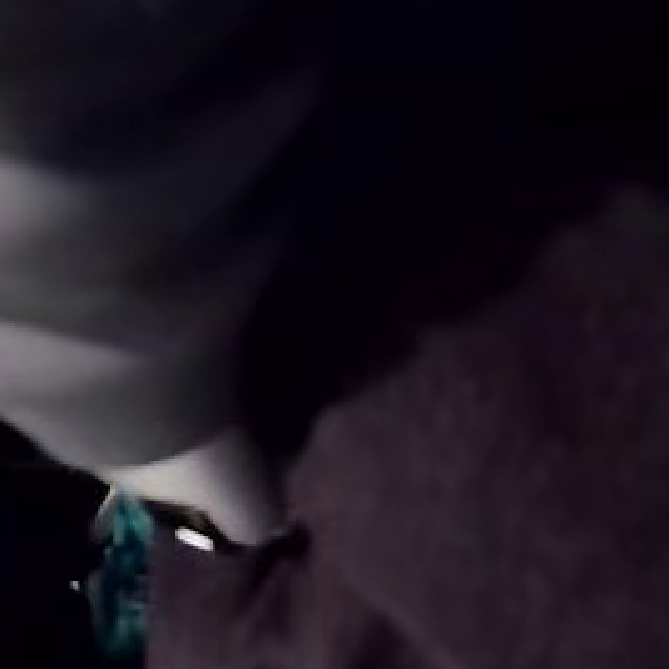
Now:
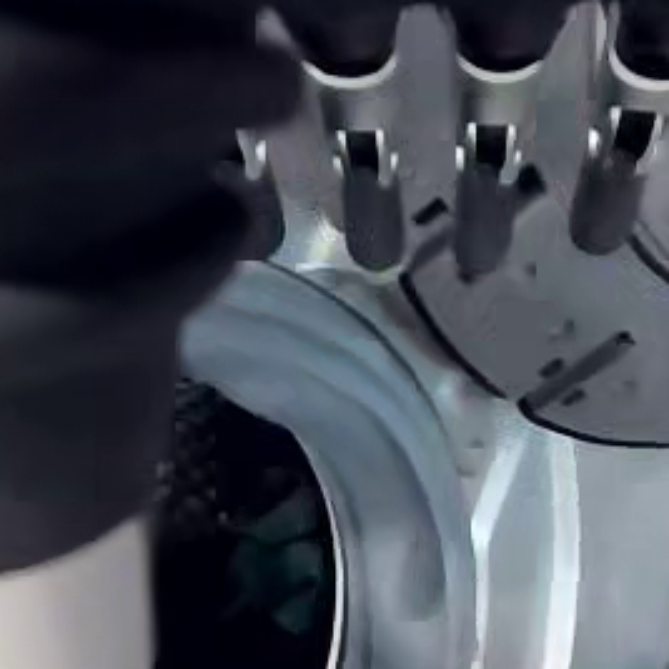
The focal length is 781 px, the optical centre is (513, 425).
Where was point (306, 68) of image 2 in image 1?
on the gripper
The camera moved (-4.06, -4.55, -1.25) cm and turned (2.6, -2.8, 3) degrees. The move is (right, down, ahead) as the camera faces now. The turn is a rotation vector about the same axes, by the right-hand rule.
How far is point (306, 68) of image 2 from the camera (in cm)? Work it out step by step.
In image 1: it moves with the camera, so can't triangulate
Estimated depth ≈ 11.5 cm
